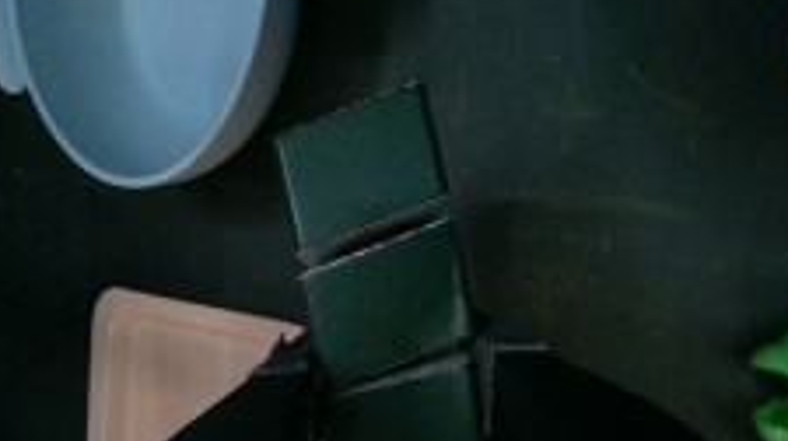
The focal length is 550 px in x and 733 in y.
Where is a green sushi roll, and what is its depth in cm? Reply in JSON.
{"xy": [383, 323], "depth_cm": 12.0}
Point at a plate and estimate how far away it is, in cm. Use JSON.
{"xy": [197, 358], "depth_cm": 24.2}
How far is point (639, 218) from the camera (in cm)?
18.1
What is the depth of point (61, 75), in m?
0.207
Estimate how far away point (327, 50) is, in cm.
21.6
